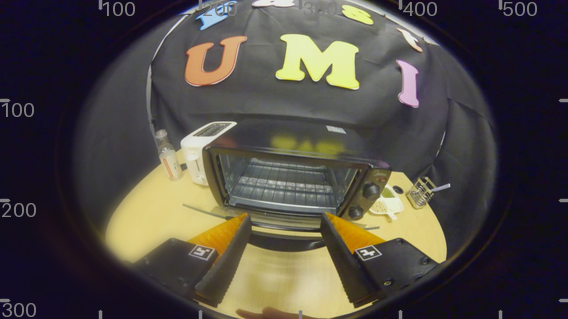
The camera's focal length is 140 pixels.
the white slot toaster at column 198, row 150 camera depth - 12.3 inches
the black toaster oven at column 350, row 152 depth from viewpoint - 9.2 inches
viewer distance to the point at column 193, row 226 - 10.1 inches
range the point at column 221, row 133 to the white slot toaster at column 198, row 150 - 3.7 inches
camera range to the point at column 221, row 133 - 14.6 inches
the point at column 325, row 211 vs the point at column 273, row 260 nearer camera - the point at column 273, row 260
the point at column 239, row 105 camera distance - 20.6 inches
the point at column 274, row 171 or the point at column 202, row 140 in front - the point at column 202, row 140
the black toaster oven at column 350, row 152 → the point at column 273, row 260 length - 11.0 inches
